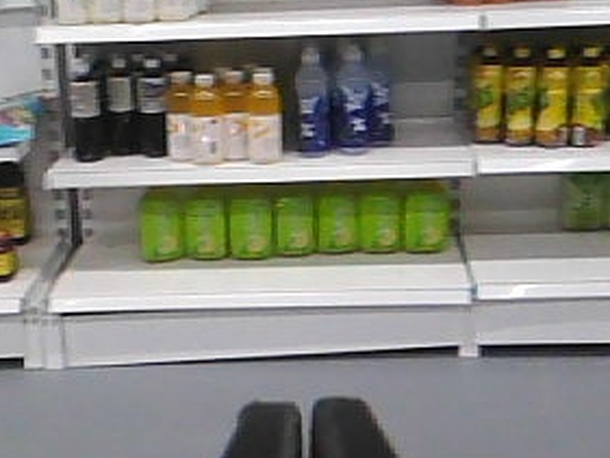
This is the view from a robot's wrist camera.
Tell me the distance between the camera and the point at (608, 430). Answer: 1.95 meters
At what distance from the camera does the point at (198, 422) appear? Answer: 2.02 meters
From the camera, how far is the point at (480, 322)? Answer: 2.21 meters
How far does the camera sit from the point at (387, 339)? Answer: 2.22 meters
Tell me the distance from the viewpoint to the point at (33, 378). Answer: 2.21 meters
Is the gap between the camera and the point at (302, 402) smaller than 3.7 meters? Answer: Yep
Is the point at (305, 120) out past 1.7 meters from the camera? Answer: Yep
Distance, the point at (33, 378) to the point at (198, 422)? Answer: 0.41 meters
